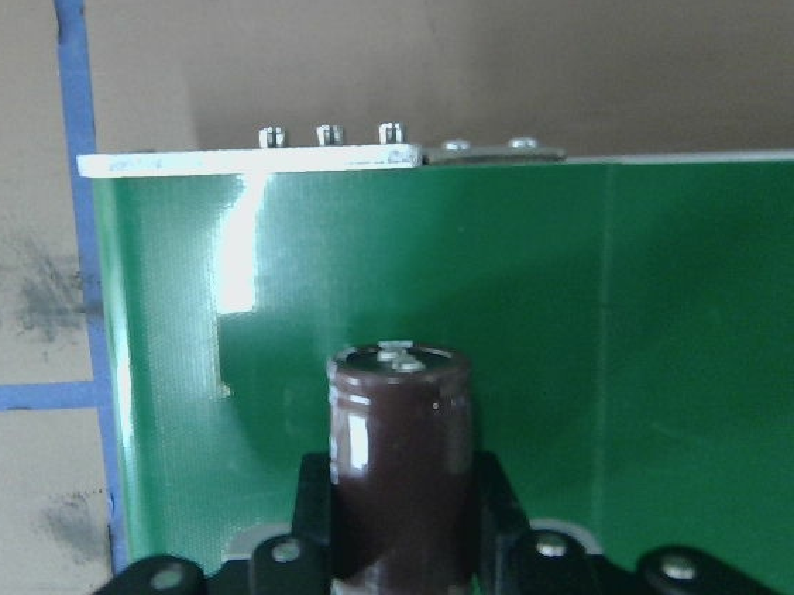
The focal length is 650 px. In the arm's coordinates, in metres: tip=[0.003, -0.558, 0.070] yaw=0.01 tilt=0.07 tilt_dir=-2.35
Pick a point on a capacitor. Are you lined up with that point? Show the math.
Capacitor: at (398, 460)
Going straight down, the gripper lands at: (397, 493)
Gap right in the image ≈ 0.000 m
Gap up in the image ≈ 0.022 m
Image right, in the arm's axes = (cos(yaw), sin(yaw)) = (cos(0.01), sin(0.01)) = (1.000, 0.010)
Image up, in the arm's axes = (-sin(yaw), cos(yaw)) = (-0.010, 1.000)
Move = gap right × image right + gap up × image up = 0.000 × (1.000, 0.010) + 0.022 × (-0.010, 1.000) = (0.000, 0.022) m
New position = tip + move = (0.003, -0.558) + (0.000, 0.022) = (0.003, -0.536) m
Length of the move = √(0.000² + 0.022²) = 0.022 m
Lined up (within 0.02 m)? 0.022 ≥ 0.02, so no
